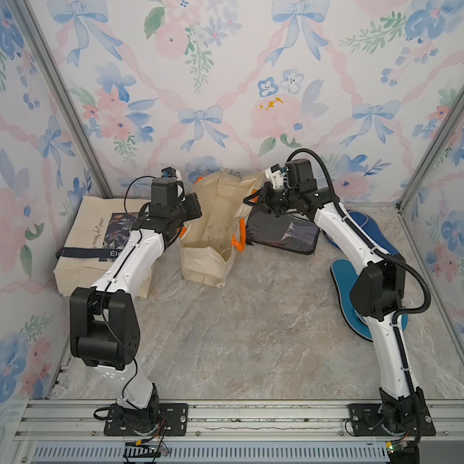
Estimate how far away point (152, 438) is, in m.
0.723
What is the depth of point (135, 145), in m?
1.059
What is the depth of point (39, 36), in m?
0.776
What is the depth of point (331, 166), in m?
1.126
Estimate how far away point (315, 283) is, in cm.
101.0
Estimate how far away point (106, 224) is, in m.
0.997
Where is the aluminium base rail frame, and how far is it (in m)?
(251, 433), 0.748 m
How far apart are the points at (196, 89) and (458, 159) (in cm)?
84.9
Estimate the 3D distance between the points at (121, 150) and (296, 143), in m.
0.617
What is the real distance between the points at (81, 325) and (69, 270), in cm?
43.1
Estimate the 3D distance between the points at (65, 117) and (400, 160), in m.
1.142
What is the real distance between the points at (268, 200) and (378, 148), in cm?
51.4
